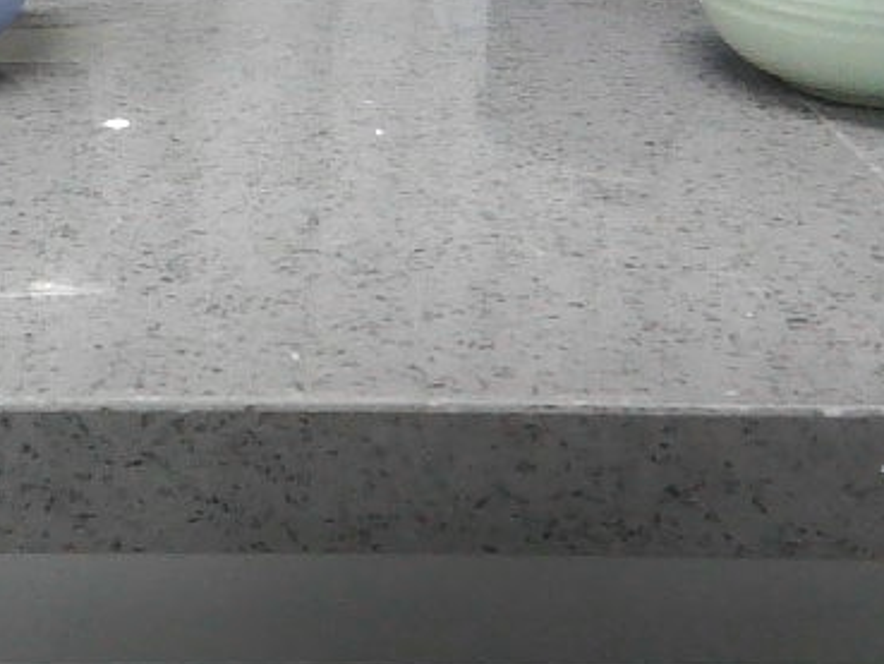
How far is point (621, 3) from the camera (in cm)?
54.4
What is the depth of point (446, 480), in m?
0.25
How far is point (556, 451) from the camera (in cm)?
24.7
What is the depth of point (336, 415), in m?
0.24
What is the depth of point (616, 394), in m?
0.24
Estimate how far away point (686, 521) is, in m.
0.26
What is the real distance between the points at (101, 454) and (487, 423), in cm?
8.1
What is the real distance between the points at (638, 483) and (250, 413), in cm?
8.4
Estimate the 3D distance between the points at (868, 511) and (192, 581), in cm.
15.5
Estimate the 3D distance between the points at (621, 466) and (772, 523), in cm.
3.7
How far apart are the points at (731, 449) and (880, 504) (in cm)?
3.6
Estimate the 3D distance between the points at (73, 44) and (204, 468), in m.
0.38
